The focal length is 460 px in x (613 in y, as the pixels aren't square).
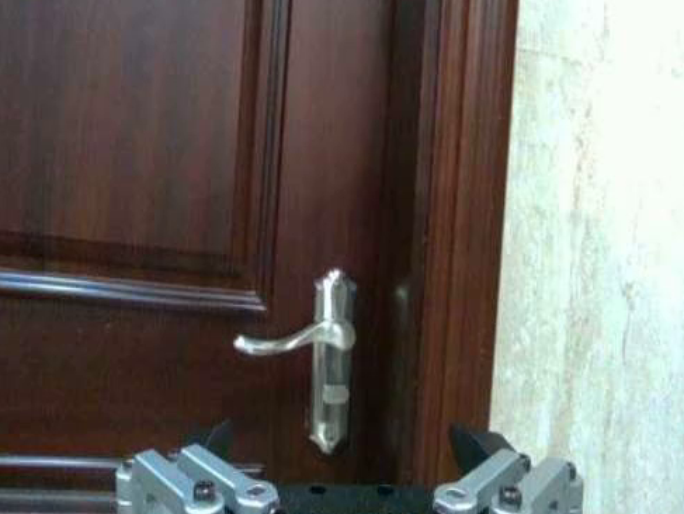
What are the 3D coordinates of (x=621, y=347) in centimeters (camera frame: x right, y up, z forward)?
(27.1, -6.6, 45.2)

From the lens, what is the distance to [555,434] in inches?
17.16

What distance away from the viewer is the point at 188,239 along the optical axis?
0.460 meters

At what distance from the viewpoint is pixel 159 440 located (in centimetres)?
45.2

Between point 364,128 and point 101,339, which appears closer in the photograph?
point 101,339

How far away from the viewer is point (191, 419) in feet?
1.502

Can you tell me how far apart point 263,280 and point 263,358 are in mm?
62

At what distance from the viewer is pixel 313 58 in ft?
1.600

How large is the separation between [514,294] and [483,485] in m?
0.316

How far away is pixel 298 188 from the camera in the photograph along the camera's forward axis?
483 mm

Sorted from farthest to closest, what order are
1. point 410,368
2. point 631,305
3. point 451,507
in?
point 631,305, point 410,368, point 451,507

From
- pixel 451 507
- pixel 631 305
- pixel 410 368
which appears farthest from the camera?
pixel 631 305

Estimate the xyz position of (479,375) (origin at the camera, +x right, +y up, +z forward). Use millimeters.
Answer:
(118, -77, 396)

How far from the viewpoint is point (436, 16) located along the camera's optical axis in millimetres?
415

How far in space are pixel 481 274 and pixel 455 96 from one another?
11.8 centimetres

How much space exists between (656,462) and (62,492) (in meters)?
0.593

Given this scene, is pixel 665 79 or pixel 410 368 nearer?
pixel 410 368

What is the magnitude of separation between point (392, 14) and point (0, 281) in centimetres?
44.7

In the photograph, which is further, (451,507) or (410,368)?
(410,368)

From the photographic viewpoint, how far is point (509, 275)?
0.427 m

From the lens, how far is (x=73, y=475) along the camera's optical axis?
433 mm

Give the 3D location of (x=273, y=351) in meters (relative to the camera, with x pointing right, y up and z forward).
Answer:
(-0.065, -0.067, 0.425)

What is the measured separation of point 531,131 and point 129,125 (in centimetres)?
38.7
